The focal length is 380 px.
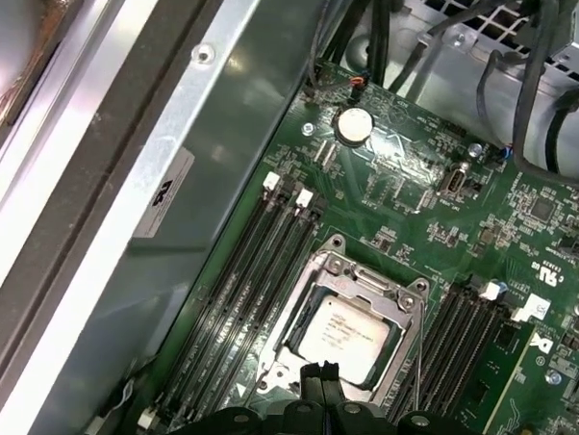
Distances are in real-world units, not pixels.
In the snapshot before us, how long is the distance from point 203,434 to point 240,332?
0.423 ft

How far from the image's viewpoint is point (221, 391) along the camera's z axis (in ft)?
0.713

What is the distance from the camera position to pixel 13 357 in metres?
0.074

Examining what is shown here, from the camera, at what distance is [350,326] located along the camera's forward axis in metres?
0.213

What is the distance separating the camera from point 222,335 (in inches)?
8.65

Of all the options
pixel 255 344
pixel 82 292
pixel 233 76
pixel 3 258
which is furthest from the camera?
pixel 3 258

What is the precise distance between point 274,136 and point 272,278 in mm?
85

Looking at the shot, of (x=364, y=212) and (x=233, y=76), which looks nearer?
(x=233, y=76)

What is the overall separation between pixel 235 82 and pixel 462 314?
17.8cm

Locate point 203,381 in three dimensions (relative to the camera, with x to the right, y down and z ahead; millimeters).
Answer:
(-50, 95, 217)

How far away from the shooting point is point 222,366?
8.59 inches

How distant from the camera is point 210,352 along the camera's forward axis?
0.219 metres

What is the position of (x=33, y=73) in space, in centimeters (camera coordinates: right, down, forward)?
(-17.0, -9.5, 25.0)

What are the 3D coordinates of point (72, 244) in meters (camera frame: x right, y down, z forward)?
(-0.044, 0.006, 0.076)

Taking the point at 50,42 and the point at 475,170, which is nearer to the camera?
the point at 475,170

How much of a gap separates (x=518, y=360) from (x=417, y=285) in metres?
0.062

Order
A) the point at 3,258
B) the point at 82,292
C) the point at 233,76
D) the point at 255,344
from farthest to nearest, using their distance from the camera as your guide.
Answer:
1. the point at 3,258
2. the point at 255,344
3. the point at 233,76
4. the point at 82,292

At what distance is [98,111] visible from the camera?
77mm

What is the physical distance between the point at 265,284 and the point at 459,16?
0.652ft

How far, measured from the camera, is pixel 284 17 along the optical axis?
0.480ft

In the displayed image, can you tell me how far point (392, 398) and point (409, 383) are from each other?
13 millimetres

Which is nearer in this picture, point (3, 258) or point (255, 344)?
point (255, 344)

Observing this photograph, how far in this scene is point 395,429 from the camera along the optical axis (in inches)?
3.80
